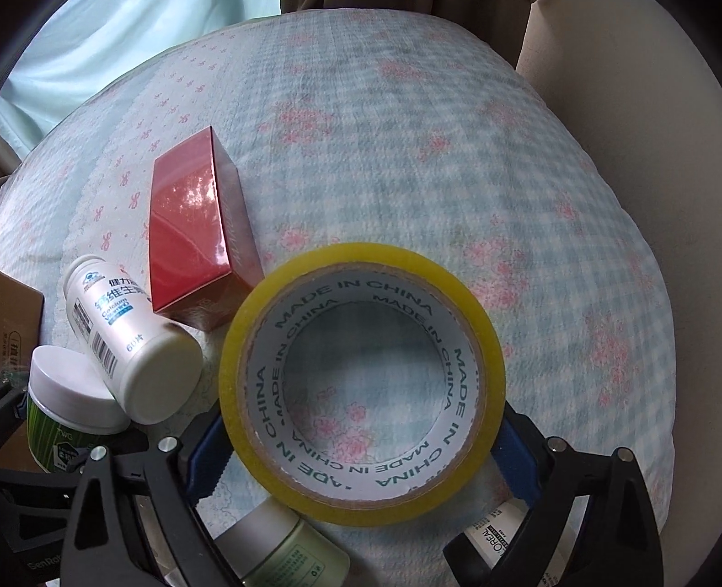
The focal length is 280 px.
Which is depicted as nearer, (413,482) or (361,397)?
(413,482)

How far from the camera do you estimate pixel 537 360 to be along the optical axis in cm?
11.4

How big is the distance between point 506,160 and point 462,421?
0.537 feet

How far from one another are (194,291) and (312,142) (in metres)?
0.120

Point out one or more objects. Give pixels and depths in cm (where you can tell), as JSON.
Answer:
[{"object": "pale green jar", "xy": [290, 551]}, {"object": "yellow tape roll", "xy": [360, 384], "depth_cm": 11.4}, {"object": "beige wall", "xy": [634, 109]}, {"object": "black-capped jar", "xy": [501, 540]}]

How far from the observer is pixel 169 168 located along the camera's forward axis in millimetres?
112

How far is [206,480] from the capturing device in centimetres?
6.3

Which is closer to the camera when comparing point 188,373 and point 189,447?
point 189,447

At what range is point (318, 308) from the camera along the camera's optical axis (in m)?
0.105

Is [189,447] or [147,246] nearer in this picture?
[189,447]

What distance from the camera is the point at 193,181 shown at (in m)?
0.106

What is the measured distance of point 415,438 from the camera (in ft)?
0.348

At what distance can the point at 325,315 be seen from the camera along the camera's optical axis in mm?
124

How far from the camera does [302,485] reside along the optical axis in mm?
71

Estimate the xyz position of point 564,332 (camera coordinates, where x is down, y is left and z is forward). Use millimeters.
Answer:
(19, -106, 118)

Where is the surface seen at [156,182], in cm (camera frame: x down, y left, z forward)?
(-6.0, 10.7, 11.0)

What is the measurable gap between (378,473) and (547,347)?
0.099 meters

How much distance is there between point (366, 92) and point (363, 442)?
0.232m
